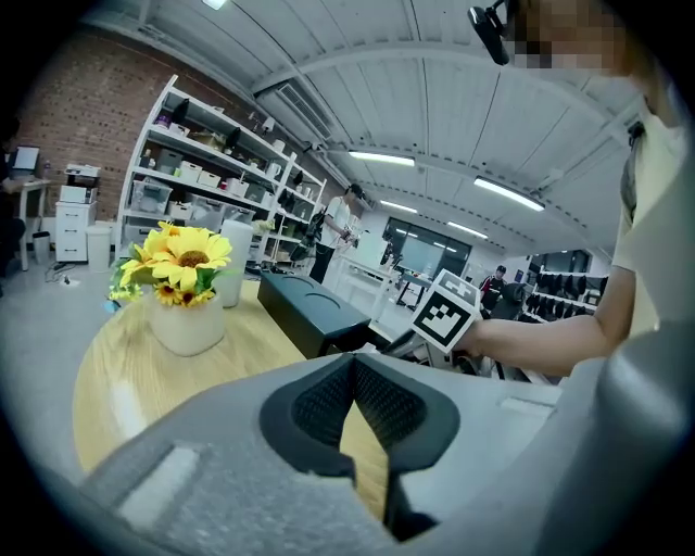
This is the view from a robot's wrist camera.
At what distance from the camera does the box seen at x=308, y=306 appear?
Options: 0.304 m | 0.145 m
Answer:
0.304 m
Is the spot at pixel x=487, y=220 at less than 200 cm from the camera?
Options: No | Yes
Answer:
No
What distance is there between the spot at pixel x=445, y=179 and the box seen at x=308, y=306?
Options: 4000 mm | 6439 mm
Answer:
4000 mm
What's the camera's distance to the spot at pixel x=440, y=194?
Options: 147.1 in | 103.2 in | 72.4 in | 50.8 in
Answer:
147.1 in
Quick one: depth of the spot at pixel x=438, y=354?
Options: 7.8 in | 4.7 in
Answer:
7.8 in
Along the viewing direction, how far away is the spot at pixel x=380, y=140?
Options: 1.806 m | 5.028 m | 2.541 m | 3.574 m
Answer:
2.541 m
